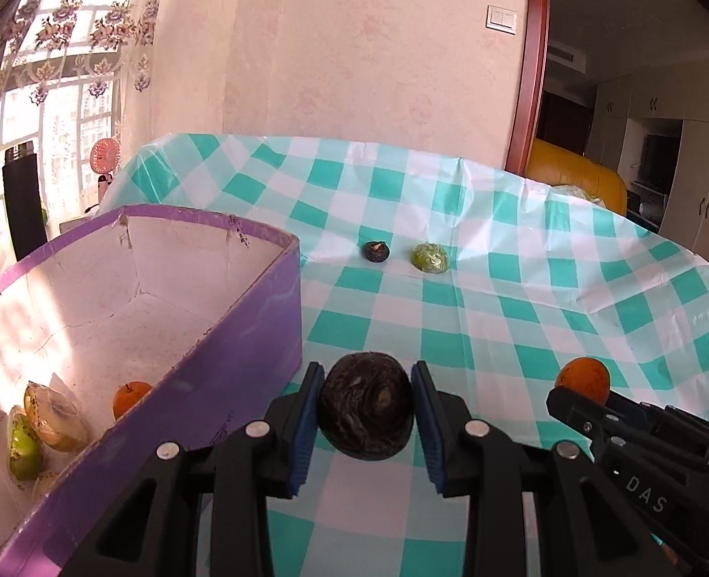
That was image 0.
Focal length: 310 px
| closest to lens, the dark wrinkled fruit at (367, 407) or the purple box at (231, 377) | the dark wrinkled fruit |
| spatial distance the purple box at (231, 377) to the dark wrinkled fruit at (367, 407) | 3.5 in |
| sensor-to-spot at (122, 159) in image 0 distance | 33.1 in |
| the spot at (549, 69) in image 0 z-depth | 113.5 in |
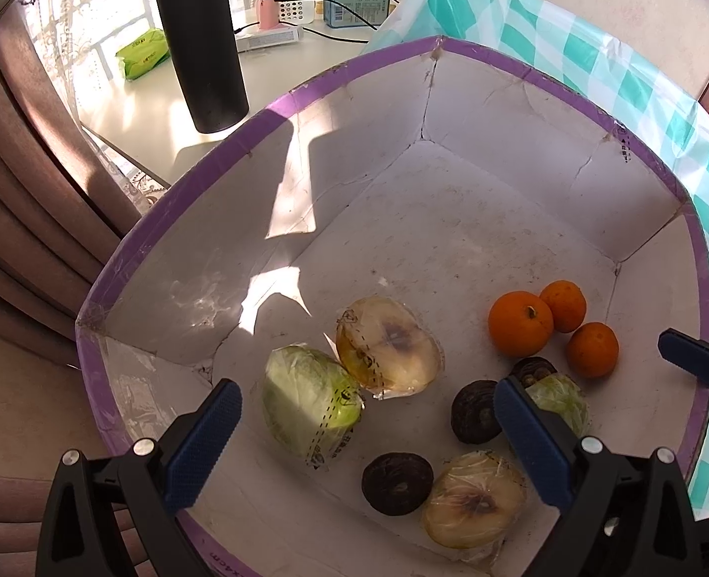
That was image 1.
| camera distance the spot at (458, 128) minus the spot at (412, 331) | 2.8 in |
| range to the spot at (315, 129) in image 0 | 35.5 in |
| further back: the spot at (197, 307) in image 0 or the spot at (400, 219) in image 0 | the spot at (400, 219) in image 0 |
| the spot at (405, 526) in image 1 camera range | 5.9 in |
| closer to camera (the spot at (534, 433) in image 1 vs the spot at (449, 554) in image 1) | the spot at (534, 433) in image 1 |
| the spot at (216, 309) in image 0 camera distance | 11.7 in |
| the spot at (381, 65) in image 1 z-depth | 6.6 in |
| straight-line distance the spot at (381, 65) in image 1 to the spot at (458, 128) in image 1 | 4.5 in |
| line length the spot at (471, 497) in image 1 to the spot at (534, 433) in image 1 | 3.3 in |
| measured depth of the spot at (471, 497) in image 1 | 5.0 in |
